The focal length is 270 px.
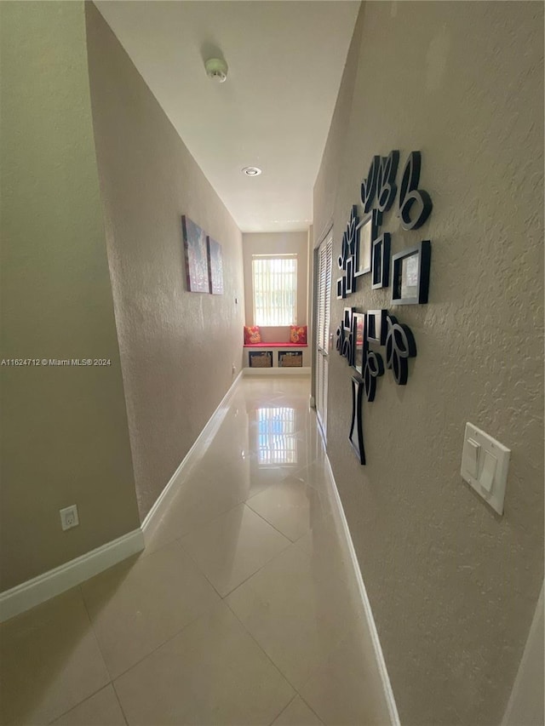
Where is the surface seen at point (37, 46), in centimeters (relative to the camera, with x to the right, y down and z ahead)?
(-99, -133, 114)

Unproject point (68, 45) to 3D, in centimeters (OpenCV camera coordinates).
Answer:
(-88, -138, 117)

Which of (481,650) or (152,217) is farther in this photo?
(152,217)

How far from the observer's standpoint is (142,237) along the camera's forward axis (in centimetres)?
168

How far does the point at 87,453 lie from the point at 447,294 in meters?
1.67

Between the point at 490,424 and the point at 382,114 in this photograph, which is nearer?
the point at 490,424

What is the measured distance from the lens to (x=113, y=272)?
1366mm

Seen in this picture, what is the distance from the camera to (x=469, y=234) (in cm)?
55

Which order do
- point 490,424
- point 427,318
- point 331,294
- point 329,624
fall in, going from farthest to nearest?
point 331,294 > point 329,624 > point 427,318 > point 490,424

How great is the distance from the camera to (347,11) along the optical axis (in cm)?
131

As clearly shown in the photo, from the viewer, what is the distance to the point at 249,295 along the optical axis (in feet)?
19.1

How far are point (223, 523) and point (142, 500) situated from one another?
20.8 inches

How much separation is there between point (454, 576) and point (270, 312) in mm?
5538

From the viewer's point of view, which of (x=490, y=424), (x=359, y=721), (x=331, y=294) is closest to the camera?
(x=490, y=424)

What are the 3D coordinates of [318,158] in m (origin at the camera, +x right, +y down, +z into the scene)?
(0.46, -2.01, 2.66)

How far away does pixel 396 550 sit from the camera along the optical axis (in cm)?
91

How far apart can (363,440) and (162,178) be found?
220 centimetres

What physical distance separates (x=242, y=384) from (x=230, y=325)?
1.23 m

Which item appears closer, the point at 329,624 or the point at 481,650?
the point at 481,650

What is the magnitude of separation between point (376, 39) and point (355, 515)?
213 centimetres

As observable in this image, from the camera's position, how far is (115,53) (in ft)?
4.60

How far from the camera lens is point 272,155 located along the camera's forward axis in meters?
2.59

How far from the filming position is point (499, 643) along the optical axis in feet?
1.54
